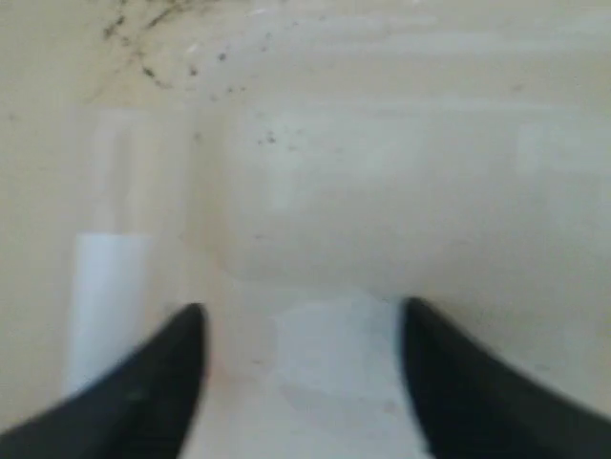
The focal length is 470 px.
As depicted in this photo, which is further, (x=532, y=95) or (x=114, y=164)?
(x=114, y=164)

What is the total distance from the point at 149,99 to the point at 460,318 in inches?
3.84

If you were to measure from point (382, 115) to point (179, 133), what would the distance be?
0.176 ft

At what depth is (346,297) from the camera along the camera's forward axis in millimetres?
126

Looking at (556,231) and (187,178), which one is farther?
(187,178)

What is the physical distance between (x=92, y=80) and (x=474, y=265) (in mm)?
99

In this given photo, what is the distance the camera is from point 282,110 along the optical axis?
12.0 centimetres

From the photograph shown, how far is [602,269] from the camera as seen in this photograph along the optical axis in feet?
0.350

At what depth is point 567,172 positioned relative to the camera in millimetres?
105

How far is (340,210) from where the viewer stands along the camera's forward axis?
0.398 ft

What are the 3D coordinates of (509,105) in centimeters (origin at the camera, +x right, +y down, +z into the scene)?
(4.5, -2.3, 10.5)

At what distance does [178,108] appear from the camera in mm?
125

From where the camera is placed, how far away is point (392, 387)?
0.106 m

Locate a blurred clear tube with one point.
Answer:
(110,287)

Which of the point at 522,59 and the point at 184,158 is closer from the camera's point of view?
the point at 522,59

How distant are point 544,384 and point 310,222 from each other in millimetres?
69

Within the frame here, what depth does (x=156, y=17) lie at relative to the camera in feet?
0.362

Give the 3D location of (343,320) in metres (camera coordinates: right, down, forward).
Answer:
(0.011, 0.030, 0.128)
